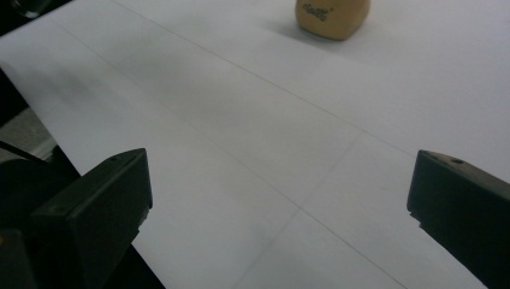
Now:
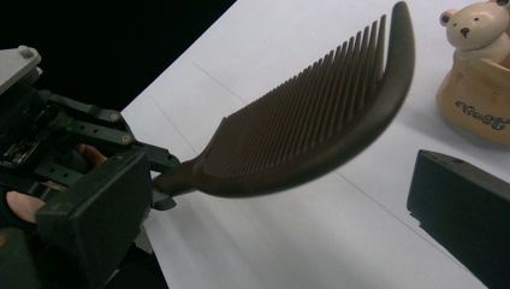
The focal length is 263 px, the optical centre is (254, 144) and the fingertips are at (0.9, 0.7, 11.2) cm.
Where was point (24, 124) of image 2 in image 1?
out of view
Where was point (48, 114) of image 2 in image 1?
out of view
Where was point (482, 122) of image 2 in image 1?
[316, 17]
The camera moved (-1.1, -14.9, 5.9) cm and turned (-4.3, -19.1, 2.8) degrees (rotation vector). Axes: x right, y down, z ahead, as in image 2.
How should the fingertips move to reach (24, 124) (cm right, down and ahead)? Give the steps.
Same point in image 1: out of view, so can't triangulate
Estimated depth ≈ 17.3 cm
Right of the camera ≈ -15.3 cm
Down from the camera ≈ -1.3 cm
Offset = (right, down, depth) − fingertips = (-15.3, -1.3, 17.3) − (0.9, 0.7, 11.2) = (-16.2, -2.0, 6.1) cm
If I closed now, would that point be between the fingertips? no
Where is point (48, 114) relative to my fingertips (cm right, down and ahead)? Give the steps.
Same point in image 1: out of view, so can't triangulate
Estimated depth ≈ 18.3 cm
Right of the camera ≈ -14.5 cm
Down from the camera ≈ -2.1 cm
Offset = (right, down, depth) − fingertips = (-14.5, -2.1, 18.3) − (0.9, 0.7, 11.2) = (-15.4, -2.8, 7.1) cm
If I closed now, would that point be between the fingertips? no
